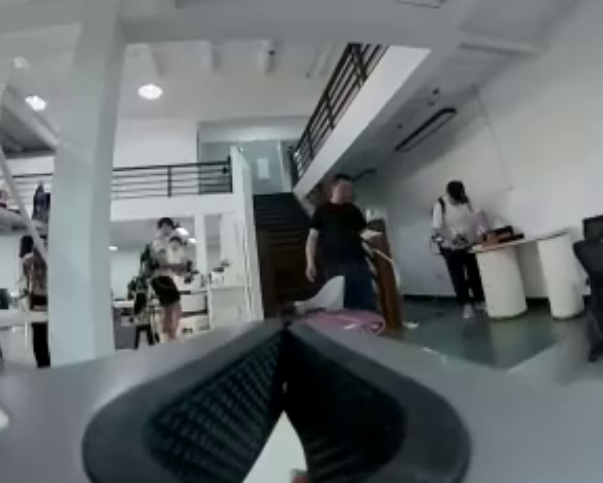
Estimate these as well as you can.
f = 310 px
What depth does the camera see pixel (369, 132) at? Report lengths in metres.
3.565 metres.
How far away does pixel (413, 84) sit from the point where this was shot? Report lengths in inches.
It's roughly 102.9 inches from the lens.
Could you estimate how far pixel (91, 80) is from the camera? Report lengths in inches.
Depth: 51.2 inches.
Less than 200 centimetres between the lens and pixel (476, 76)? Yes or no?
No
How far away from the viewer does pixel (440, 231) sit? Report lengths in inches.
Pixel (440, 231) sits about 136.2 inches away.
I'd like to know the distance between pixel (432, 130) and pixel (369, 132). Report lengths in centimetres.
Roughly 77.6 centimetres.
